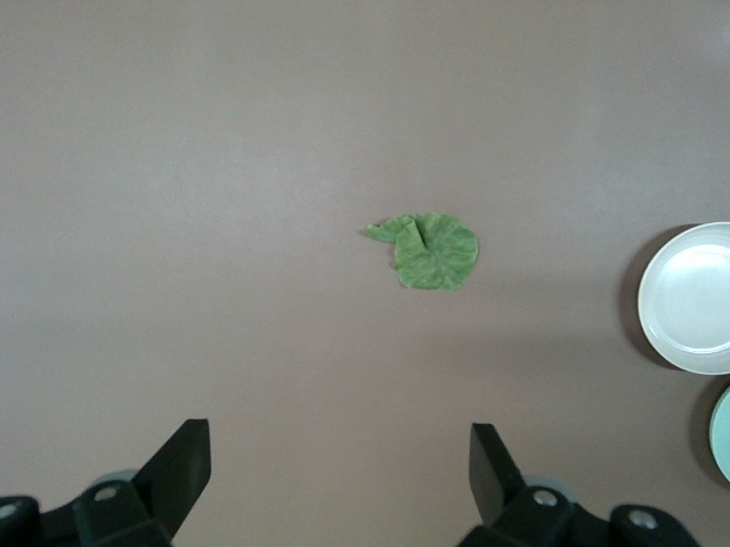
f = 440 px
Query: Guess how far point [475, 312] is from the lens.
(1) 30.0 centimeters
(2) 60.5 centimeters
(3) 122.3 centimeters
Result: (2)
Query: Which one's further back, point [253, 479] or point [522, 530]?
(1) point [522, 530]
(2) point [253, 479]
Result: (2)
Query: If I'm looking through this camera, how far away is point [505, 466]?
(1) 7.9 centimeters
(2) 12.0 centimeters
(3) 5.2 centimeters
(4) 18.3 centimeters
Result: (2)
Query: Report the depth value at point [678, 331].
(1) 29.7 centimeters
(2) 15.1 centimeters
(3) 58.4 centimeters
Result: (3)
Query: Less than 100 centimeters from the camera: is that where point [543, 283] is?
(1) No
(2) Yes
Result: (2)
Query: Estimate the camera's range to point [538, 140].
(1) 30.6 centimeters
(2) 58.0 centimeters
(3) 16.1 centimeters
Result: (2)
